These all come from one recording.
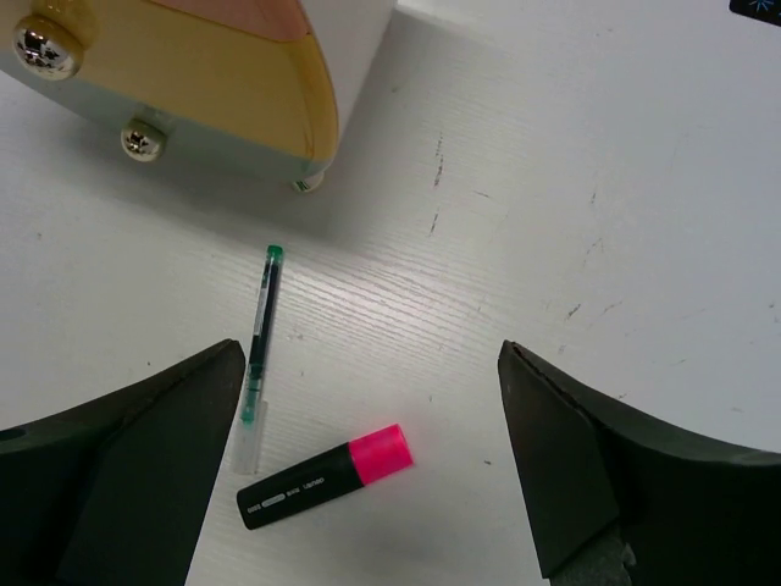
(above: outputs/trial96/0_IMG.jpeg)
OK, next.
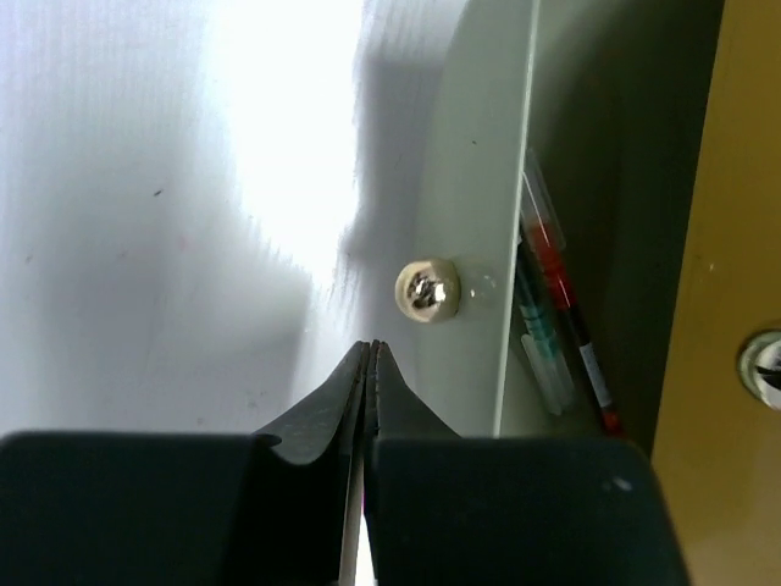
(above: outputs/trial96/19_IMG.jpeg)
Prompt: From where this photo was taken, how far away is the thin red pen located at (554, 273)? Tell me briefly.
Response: The thin red pen located at (554, 273) sits about 189 mm away.

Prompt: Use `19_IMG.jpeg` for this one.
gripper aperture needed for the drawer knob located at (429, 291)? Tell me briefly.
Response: Just about 21 mm.

